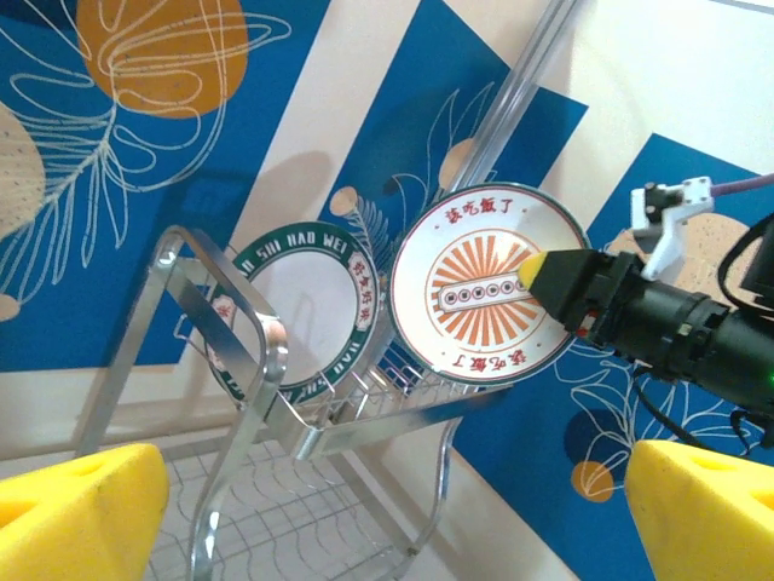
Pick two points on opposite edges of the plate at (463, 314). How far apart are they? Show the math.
Actual span ≈ 17.5 cm
Edge pixels: (465, 383), (505, 184)
Apparent span = √((505 − 465)² + (383 − 184)²) = 203 px
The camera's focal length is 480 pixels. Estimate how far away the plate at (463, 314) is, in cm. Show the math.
Depth = focal length × actual span / apparent span = 480 × 17.5 / 203 = 41.4 cm
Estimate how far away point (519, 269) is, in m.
0.394
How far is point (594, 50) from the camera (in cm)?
76.1
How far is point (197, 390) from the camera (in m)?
0.754
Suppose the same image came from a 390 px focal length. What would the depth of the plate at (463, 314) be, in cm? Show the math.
Depth = focal length × actual span / apparent span = 390 × 17.5 / 203 = 33.6 cm
